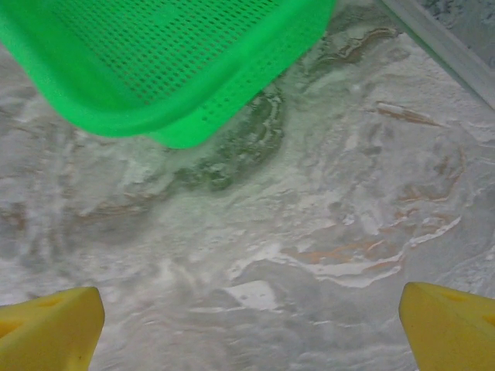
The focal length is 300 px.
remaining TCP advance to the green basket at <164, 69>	24.7 cm
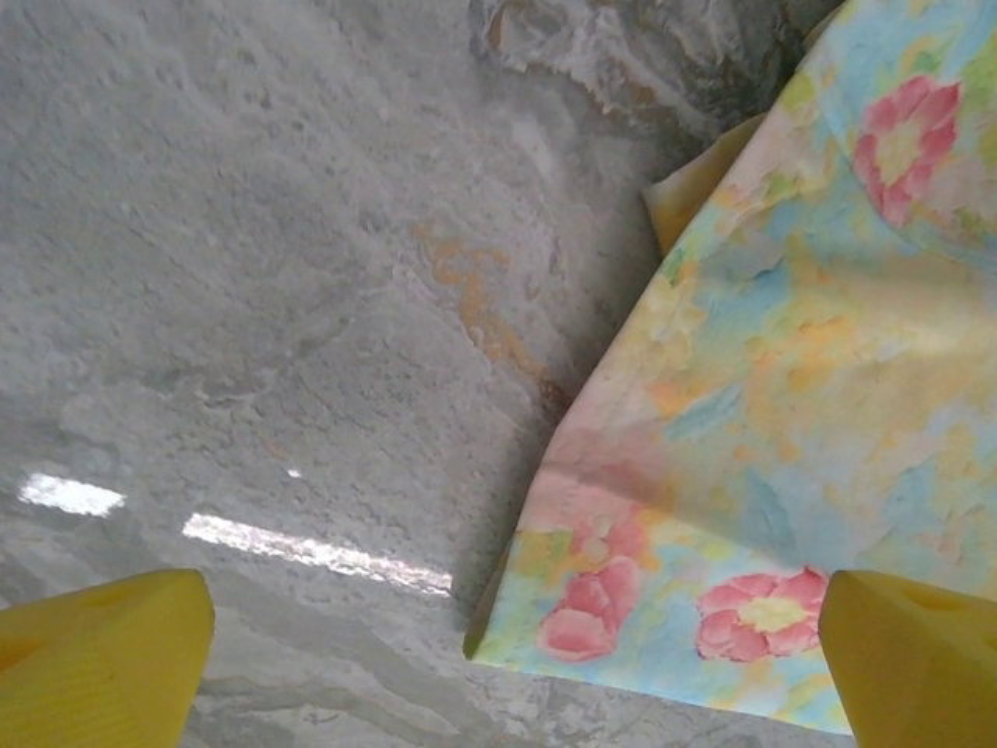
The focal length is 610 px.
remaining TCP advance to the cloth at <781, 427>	9.5 cm
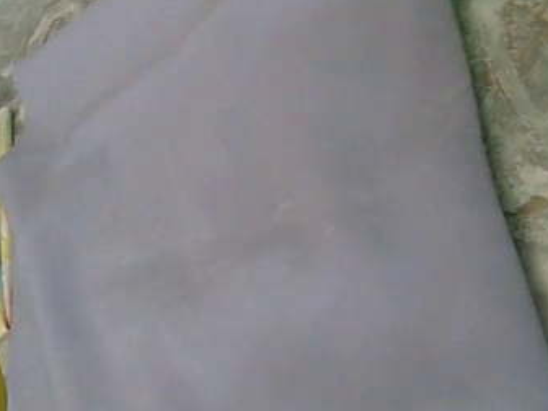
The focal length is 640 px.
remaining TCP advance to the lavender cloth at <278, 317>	15.1 cm
